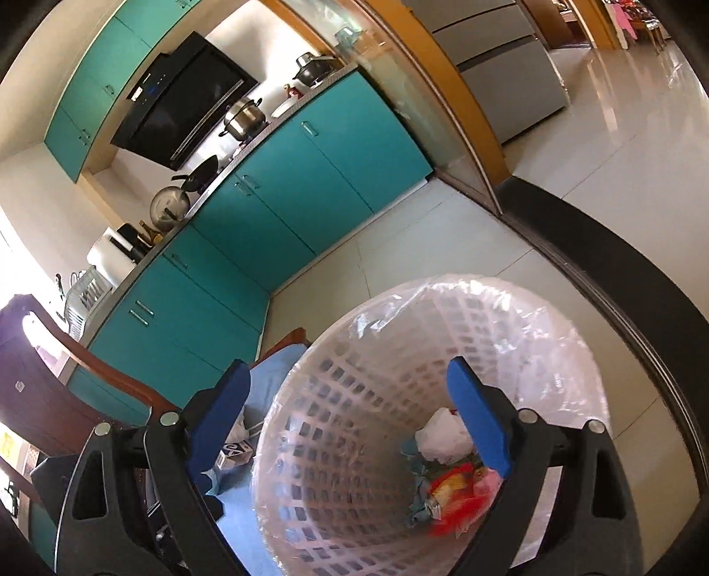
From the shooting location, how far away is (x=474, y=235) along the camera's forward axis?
0.973 m

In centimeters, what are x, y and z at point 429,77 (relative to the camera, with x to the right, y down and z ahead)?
(23.9, -63.6, 61.9)

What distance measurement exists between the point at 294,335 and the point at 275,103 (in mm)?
1786

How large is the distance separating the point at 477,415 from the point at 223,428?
8.7cm

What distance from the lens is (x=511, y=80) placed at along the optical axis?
0.935m

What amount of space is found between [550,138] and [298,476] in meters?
1.644

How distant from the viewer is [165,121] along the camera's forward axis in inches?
49.46

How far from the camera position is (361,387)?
28.6 cm

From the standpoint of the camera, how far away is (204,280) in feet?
4.310

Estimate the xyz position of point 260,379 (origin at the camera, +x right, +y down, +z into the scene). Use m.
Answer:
(-0.137, 0.140, 0.386)

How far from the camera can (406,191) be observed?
149.1cm

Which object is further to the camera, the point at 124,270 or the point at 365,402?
the point at 124,270

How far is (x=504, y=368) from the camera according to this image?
0.225 metres

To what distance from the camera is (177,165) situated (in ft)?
5.262

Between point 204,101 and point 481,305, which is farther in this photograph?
point 204,101

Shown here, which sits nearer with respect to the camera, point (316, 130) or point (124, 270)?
point (124, 270)

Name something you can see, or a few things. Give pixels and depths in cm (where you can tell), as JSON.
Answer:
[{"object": "teal scrap", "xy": [417, 492]}, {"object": "red-and-gold wrapper", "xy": [452, 488]}, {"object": "basket", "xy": [337, 390], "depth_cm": 27.7}, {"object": "white bag", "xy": [439, 437], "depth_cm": 24.7}]

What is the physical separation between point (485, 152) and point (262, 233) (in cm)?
126.3
